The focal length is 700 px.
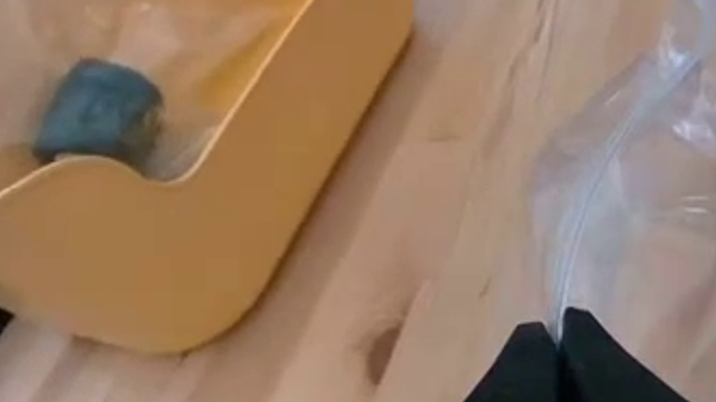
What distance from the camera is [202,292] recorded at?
0.300 meters

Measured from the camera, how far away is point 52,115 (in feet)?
1.303

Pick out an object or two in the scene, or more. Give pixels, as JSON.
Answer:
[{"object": "clear plastic bag", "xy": [678, 167]}]

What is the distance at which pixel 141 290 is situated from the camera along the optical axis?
0.283m

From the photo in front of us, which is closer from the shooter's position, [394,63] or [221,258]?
[221,258]

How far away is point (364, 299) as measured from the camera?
0.992ft

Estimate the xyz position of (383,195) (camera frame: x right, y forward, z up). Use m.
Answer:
(0.013, 0.337, 0.002)

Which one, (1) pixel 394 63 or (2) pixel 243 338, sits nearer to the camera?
(2) pixel 243 338

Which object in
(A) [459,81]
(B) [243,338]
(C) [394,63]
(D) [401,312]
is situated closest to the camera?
(D) [401,312]

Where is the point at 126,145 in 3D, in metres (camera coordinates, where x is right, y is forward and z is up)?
(-0.116, 0.388, 0.028)

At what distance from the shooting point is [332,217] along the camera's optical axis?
0.344 metres

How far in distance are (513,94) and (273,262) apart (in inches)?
5.53

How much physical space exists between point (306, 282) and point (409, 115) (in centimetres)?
10.3

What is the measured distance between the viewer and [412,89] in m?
0.380

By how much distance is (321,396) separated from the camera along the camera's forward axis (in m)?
0.281

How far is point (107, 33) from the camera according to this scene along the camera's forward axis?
1.390ft

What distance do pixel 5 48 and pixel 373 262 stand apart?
0.735 feet

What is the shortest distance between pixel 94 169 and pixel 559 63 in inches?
8.49
